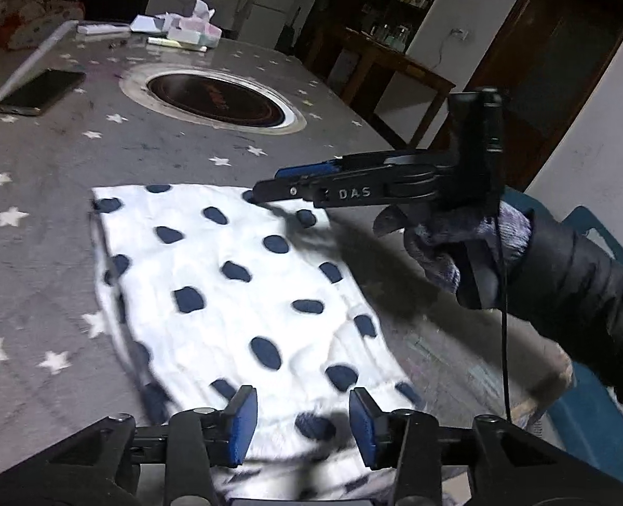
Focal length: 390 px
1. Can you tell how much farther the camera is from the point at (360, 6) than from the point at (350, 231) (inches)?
About 128.5 in
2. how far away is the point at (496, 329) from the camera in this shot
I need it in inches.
About 15.4 in
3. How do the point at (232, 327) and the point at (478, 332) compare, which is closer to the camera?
The point at (232, 327)
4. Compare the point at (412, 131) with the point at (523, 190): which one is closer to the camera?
The point at (523, 190)
